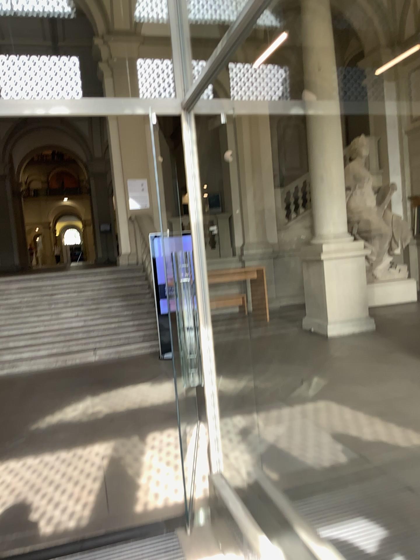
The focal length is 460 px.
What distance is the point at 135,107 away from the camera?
2.48m

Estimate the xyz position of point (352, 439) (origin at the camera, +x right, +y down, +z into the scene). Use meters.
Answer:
(1.08, 1.26, 3.52)

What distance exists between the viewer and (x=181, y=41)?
256 cm

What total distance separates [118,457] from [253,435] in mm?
1087

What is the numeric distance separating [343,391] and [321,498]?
1952mm

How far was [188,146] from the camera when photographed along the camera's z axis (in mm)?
2559

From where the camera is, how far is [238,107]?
249 cm

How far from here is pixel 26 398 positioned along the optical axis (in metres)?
4.97

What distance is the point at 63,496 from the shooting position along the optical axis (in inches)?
119

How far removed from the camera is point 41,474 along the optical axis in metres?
3.33

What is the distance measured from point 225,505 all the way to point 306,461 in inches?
49.9

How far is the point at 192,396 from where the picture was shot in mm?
4977

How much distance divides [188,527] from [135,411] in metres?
1.99

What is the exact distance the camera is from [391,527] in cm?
242

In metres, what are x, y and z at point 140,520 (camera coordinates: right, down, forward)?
(-0.40, 1.43, 2.69)

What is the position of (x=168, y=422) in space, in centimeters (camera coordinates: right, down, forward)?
(-37, 135, 422)
